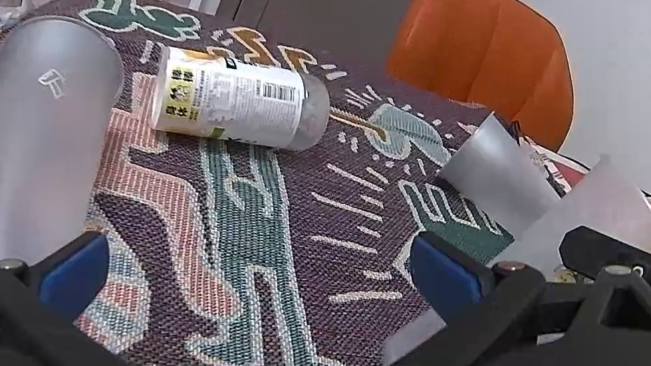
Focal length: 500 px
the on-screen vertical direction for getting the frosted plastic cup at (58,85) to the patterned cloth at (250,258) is down
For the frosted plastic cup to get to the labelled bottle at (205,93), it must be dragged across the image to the right.
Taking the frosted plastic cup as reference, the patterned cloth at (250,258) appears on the right side in the photo.
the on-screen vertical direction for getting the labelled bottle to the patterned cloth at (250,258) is down
